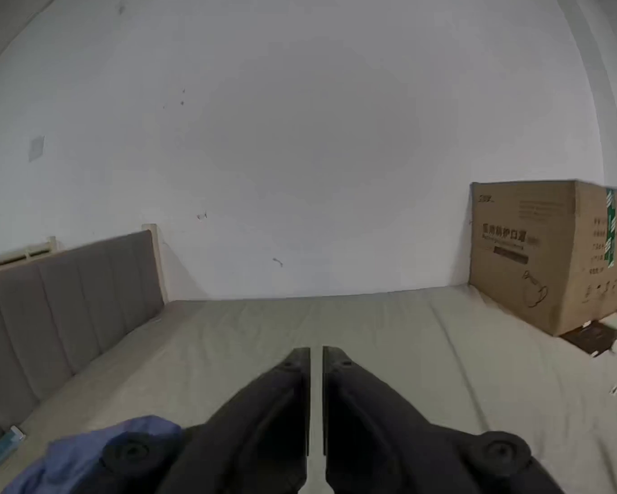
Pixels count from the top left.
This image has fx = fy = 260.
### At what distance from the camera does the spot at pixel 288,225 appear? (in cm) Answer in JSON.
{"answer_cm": 109.4}

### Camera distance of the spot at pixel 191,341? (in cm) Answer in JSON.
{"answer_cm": 75.7}

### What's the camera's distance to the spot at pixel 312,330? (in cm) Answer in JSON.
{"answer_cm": 82.5}

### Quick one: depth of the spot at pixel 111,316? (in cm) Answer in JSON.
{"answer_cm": 72.2}

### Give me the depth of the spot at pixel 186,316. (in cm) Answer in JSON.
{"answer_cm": 96.4}

